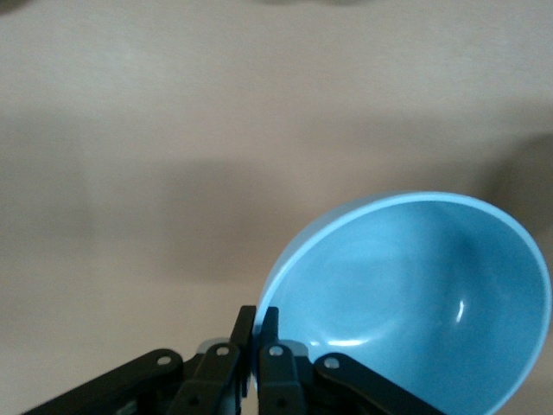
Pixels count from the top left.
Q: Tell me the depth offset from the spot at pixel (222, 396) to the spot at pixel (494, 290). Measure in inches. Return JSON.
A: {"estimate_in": 3.3}
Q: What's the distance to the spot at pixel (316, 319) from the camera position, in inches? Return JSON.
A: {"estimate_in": 7.7}
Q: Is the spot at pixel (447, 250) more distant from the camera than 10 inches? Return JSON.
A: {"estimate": false}
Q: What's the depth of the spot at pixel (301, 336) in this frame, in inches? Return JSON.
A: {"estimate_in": 7.5}
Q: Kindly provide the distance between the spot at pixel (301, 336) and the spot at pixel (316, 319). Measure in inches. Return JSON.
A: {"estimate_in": 0.5}
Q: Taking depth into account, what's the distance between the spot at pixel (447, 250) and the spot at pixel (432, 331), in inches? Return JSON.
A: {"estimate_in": 2.0}
